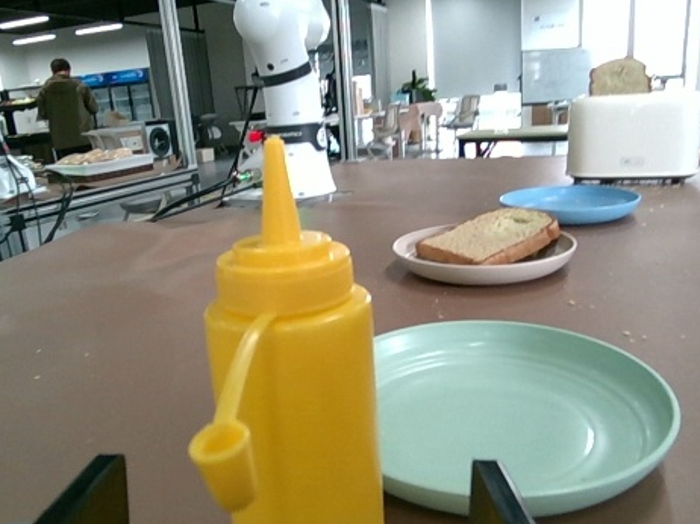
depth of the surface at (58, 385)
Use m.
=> Depth: 0.432 m.
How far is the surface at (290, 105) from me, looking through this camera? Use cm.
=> Its depth is about 110.4 cm.
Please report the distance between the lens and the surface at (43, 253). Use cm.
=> 84.5 cm or so.
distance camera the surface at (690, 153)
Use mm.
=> 1046 mm.
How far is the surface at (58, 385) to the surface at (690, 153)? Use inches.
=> That's roughly 42.0 in.
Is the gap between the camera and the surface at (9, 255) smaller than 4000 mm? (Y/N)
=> Y
